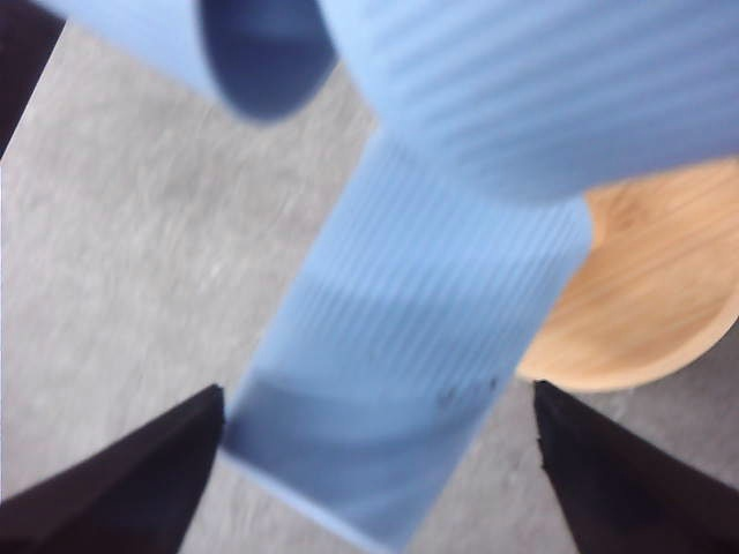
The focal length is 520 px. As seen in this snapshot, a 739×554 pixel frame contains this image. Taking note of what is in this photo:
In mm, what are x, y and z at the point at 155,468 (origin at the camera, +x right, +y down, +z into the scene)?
(-39, 33, 91)

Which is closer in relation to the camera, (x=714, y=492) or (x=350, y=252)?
(x=714, y=492)

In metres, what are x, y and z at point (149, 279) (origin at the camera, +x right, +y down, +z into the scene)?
(-0.195, 0.004, 0.446)

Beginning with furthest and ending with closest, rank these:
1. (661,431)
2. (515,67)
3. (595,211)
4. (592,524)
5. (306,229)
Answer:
(306,229) > (595,211) > (661,431) > (592,524) > (515,67)

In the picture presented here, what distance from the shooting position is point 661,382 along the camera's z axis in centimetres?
23.1

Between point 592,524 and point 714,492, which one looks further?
point 592,524

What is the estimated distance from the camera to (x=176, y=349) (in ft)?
1.324

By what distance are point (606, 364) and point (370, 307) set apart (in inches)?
6.50

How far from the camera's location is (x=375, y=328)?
0.368 ft

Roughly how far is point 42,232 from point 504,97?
62.8 centimetres

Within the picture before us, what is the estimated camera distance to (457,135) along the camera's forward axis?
0.273 ft

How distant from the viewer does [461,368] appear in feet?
0.380

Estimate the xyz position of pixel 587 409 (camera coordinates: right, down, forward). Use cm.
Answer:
(4.3, 2.8, 10.8)

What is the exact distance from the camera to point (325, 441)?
0.113 metres

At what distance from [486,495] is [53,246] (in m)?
0.510

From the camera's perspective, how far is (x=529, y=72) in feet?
0.228

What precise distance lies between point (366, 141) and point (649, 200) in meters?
0.189

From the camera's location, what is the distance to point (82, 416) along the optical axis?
44.1 cm

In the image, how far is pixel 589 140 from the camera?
76 mm

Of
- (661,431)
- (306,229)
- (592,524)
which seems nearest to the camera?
(592,524)

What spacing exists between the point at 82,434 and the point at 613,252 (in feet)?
1.397

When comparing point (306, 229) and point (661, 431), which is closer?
point (661, 431)

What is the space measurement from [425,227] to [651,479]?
2.41 inches
